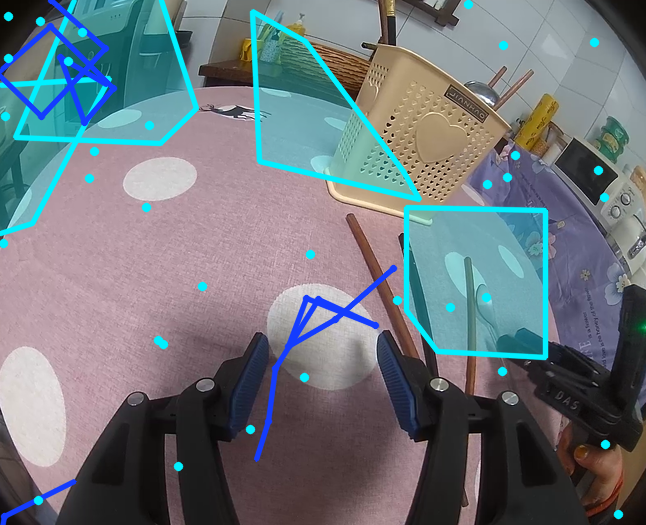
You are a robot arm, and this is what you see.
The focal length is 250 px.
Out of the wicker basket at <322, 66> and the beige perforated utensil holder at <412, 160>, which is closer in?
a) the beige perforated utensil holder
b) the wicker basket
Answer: a) the beige perforated utensil holder
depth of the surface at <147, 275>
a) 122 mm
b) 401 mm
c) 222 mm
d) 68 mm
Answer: a) 122 mm
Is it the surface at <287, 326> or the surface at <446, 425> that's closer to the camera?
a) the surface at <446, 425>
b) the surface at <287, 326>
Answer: a) the surface at <446, 425>
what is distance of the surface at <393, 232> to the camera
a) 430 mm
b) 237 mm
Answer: b) 237 mm
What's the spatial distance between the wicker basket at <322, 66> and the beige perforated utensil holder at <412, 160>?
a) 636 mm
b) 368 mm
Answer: a) 636 mm
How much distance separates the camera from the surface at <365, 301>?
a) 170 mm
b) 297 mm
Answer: a) 170 mm
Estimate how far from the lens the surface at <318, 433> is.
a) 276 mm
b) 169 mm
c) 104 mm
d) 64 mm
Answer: c) 104 mm
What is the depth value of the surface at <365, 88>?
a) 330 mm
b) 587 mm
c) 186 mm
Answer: c) 186 mm
